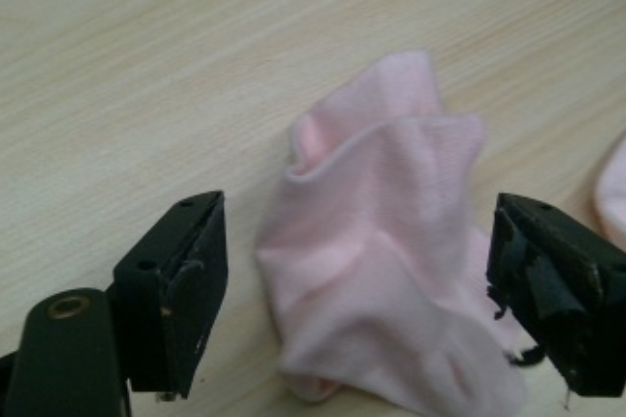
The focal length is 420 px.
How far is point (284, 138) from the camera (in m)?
0.146
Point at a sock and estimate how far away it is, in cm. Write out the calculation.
Position in the image: (371, 250)
Opposite edges: (349, 81), (406, 406)
Size in the image = sqrt((406 - 349)^2 + (406 - 81)^2) = 330 px
Physical size: about 9.9 cm
Distance from the camera = focal length * physical size / size in the image = 420 * 9.9 / 330 = 12.6 cm
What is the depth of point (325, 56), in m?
0.158
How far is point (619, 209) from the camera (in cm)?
14.7
